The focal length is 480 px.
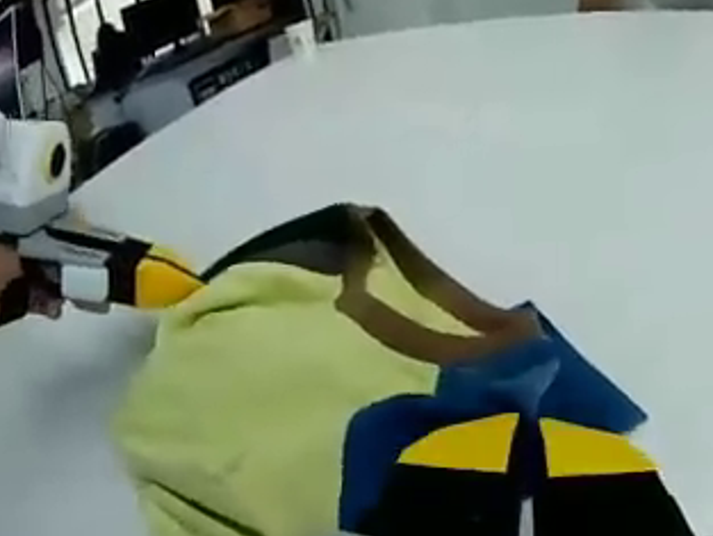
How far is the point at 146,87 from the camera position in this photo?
2.35 metres

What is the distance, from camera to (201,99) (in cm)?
231.0

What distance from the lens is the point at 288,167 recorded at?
1.736 ft

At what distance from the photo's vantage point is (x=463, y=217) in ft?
1.13

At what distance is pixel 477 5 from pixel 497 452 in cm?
288.5

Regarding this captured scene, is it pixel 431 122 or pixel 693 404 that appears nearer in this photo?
pixel 693 404

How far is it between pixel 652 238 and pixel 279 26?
2643 millimetres

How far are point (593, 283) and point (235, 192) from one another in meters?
0.39

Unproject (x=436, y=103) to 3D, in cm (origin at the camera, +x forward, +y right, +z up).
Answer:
(56.3, 9.4, 20.2)

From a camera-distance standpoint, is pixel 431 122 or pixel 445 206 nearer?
pixel 445 206

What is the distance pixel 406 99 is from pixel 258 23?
7.415ft

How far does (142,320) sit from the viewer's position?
1.214 feet

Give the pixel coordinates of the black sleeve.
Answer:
(290, 238)

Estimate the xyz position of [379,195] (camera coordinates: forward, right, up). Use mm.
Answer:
(414, 19, 63)

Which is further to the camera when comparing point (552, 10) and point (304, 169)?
point (552, 10)

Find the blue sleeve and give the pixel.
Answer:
(484, 393)

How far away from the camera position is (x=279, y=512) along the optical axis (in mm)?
177

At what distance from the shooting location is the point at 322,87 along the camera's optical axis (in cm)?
79.3

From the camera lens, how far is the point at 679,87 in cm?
41.8
